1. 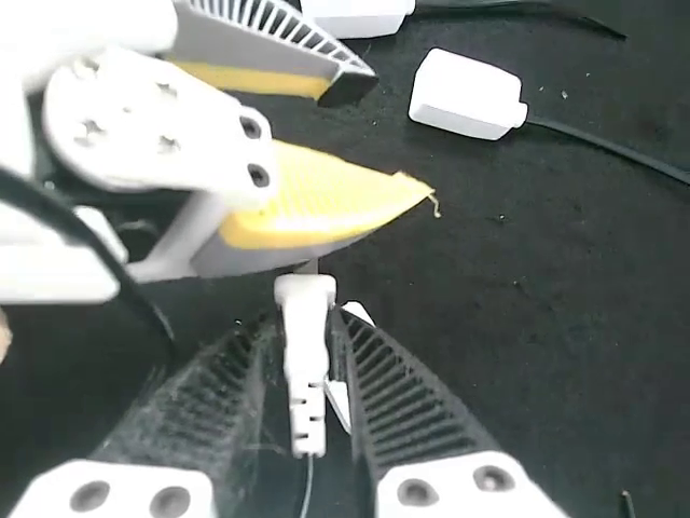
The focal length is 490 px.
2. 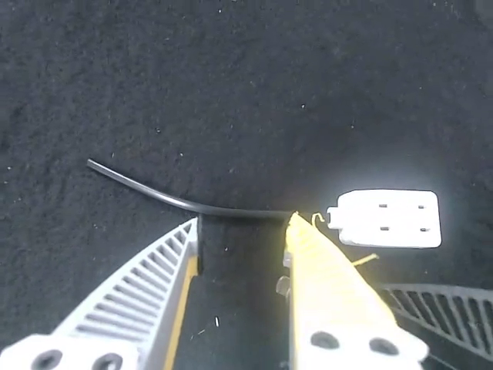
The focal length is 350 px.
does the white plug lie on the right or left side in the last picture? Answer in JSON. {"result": "right"}
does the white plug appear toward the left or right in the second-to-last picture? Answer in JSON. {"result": "right"}
